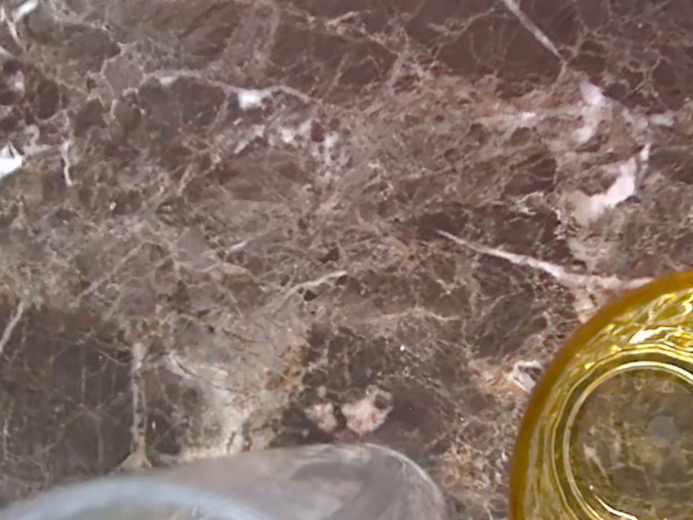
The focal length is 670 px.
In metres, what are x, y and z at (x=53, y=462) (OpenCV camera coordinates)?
(-0.100, 0.067, 0.248)

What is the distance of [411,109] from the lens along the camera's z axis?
233mm

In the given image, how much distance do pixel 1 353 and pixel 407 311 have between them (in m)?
0.147

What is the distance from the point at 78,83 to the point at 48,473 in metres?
0.131

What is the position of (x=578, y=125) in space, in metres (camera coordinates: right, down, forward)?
(0.078, -0.041, 0.218)

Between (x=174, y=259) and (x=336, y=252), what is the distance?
2.28 inches

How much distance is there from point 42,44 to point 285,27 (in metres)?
0.092

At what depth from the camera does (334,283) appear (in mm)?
231

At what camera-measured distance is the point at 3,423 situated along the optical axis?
0.836 ft

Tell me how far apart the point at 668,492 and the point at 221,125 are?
19.0cm

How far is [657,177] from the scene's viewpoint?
0.685 ft

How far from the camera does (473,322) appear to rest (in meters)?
0.217

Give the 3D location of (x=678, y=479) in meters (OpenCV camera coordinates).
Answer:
(0.105, 0.065, 0.194)

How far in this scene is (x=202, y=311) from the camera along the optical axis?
0.793 ft

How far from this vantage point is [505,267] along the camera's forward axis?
0.217 metres

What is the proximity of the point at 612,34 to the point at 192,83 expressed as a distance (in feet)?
0.483

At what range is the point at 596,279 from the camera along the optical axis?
20.9 cm

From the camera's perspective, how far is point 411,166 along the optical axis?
23.0 centimetres
